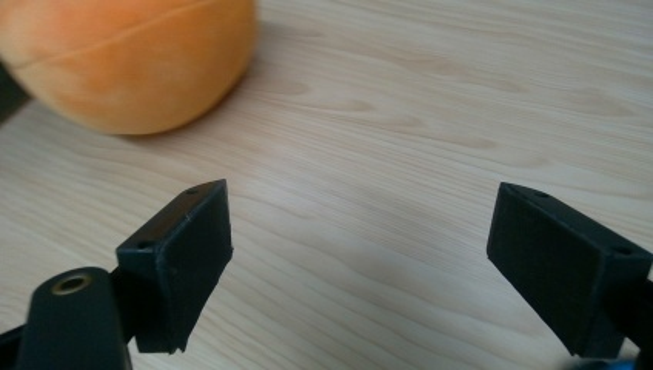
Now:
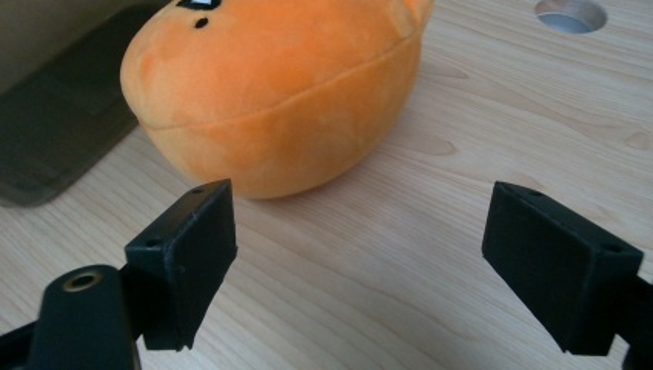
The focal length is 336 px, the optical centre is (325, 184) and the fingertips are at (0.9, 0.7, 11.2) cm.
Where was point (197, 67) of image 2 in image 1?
[43, 9]
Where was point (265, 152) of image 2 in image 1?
[113, 77]
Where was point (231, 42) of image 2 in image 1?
out of view
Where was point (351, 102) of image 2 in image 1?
[181, 36]
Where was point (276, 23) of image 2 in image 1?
out of view
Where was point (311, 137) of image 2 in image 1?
[152, 65]
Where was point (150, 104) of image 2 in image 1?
[8, 44]
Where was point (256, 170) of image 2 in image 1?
[112, 94]
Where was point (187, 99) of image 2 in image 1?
[37, 37]
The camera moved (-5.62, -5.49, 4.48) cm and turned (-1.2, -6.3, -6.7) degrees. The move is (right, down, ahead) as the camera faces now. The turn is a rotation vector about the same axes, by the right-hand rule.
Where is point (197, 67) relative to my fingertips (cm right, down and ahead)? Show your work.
Same point in image 1: (43, 9)
Lens distortion: small
With the camera's turn undone = (43, 9) rotated by (1.2, 6.3, 6.7) degrees = (119, -14)
Parallax in y = -14 − 67 = -81 px
Pixels from centre = -14 − 184 = -198 px
Depth = (focal length × move down − pixels from centre × move ahead) ÷ parallax = (336 × (-5.49) − (-198) × 4.48) ÷ (-81) = (-1844.64 − (-887.04)) ÷ (-81) = -957.6 ÷ (-81) = 11.8 cm
Right of the camera = (x − centre x) × depth ÷ focal length = (197 − 325) × 11.8 ÷ 336 = -4.5 cm
Down from the camera = (y − centre y) × depth ÷ focal length = (67 − 184) × 11.8 ÷ 336 = -4.1 cm
Offset = (right, down, depth) − fingertips = (-4.5, -4.1, 11.8) − (0.9, 0.7, 11.2) = (-5.4, -4.8, 0.6) cm
Would the fingertips close on that exact spot? no
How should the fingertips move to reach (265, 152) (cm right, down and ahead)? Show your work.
Same point in image 1: (113, 77)
Lens distortion: small
With the camera's turn undone = (113, 77) rotated by (1.2, 6.3, 6.7) degrees = (173, 55)
Parallax in y = 55 − 152 = -97 px
Pixels from centre = 55 − 184 = -129 px
Depth = (focal length × move down − pixels from centre × move ahead) ÷ parallax = (336 × (-5.49) − (-129) × 4.48) ÷ (-97) = (-1844.64 − (-577.92)) ÷ (-97) = -1266.72 ÷ (-97) = 13.1 cm
Right of the camera = (x − centre x) × depth ÷ focal length = (265 − 325) × 13.1 ÷ 336 = -2.3 cm
Down from the camera = (y − centre y) × depth ÷ focal length = (152 − 184) × 13.1 ÷ 336 = -1.2 cm
Offset = (right, down, depth) − fingertips = (-2.3, -1.2, 13.1) − (0.9, 0.7, 11.2) = (-3.2, -1.9, 1.9) cm
Would the fingertips close on that exact spot? no
